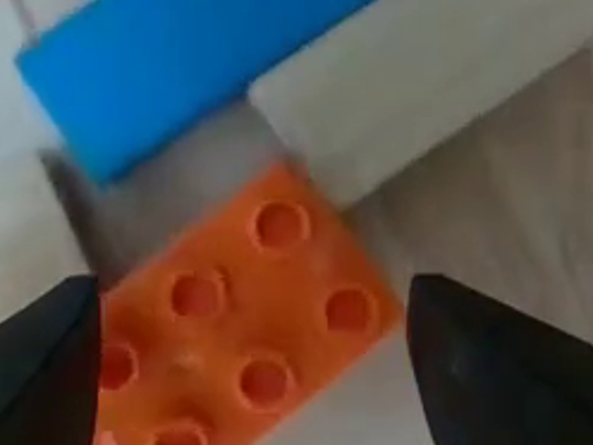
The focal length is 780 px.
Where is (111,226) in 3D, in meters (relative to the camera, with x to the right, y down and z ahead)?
(-0.032, 0.001, 0.131)

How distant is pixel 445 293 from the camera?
0.10 meters

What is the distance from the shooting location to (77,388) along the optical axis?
0.289ft

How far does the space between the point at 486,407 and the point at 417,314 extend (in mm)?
21

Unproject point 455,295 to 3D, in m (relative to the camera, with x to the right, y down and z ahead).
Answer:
(0.019, 0.009, 0.102)

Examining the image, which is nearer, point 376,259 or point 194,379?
point 194,379

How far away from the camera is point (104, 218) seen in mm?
131

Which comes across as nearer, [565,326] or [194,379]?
[194,379]

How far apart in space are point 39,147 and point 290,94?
0.04 m

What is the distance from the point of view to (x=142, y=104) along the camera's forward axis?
0.382 feet

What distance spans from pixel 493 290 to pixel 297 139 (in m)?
0.05

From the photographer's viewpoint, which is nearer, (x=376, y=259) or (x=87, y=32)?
(x=87, y=32)

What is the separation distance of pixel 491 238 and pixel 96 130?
7.2 centimetres

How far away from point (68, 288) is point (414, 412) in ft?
0.23

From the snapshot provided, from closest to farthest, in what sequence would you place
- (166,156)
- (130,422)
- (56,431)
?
1. (56,431)
2. (130,422)
3. (166,156)

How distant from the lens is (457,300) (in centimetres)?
10.0

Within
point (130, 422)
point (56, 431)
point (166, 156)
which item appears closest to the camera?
point (56, 431)

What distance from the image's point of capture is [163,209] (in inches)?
5.23

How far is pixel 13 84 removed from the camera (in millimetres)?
127

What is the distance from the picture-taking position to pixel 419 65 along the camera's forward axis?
12.3cm

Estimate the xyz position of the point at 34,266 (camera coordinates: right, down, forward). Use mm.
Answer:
(-40, 7, 115)

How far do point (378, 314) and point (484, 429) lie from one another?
3.0cm

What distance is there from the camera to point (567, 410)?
74 millimetres
